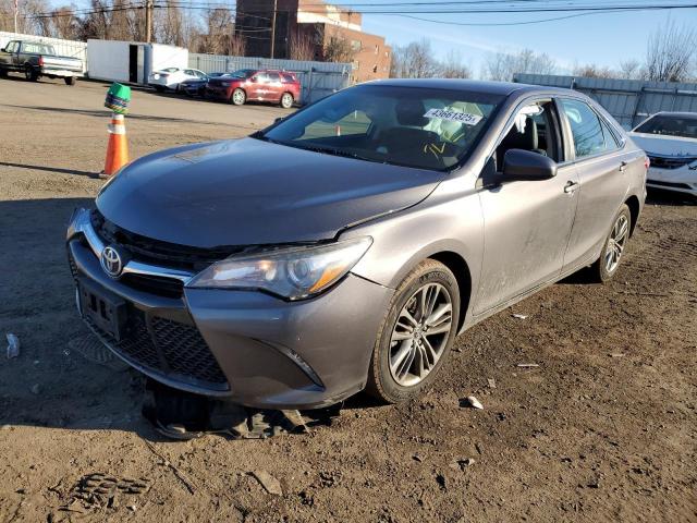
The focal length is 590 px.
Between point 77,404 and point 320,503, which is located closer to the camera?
point 320,503

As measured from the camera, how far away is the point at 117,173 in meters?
3.42

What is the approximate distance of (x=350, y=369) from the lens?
8.64 feet

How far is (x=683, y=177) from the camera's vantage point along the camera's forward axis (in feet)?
31.5

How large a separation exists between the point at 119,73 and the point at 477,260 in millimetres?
40115

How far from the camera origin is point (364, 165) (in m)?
3.30

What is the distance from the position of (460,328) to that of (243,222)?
1.50 m

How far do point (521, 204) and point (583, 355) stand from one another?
1.19m

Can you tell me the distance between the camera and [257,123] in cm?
1858

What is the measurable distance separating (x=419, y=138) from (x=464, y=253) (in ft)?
2.90

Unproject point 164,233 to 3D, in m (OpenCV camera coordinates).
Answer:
(-0.79, -0.12, 2.54)

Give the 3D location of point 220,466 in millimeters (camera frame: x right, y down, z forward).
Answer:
(-550, 882, 2531)

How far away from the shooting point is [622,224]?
5.42 meters

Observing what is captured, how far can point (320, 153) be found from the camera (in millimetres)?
3576

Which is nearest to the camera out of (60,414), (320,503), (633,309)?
(320,503)

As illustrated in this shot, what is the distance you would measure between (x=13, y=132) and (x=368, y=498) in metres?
11.4

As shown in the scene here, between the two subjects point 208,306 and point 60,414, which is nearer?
point 208,306

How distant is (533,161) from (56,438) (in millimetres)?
2778

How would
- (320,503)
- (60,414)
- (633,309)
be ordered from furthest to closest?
(633,309) → (60,414) → (320,503)

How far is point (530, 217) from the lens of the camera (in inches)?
143

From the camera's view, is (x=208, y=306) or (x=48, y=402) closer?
(x=208, y=306)

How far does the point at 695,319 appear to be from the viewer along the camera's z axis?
4719 millimetres

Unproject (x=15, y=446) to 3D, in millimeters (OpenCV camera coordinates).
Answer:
(-1440, 799, 2551)
